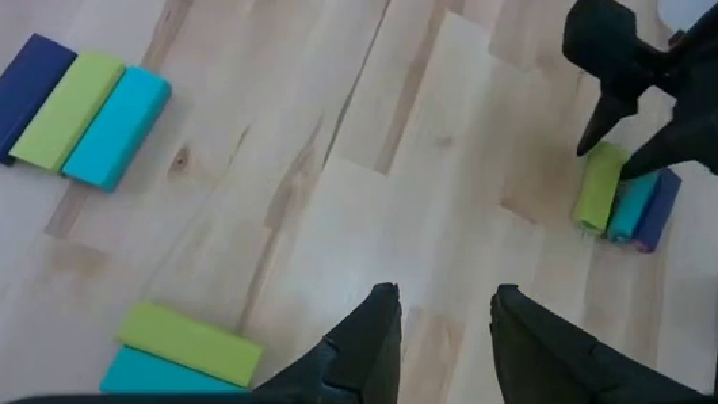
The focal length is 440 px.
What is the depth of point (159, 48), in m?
0.283
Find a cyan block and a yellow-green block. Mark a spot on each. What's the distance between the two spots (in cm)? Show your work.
Cyan block: pixel (122, 125), depth ≈ 25.5 cm
Yellow-green block: pixel (44, 147), depth ≈ 24.1 cm
Offset in the image plane ≈ 3.8 cm
Depth offset = 25.5 − 24.1 = 1.4 cm
Distance = √(offset in the image plane² + depth offset²) = √(3.8² + 1.4²) = 4.0 cm
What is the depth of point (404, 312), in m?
0.298
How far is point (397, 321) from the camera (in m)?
0.086
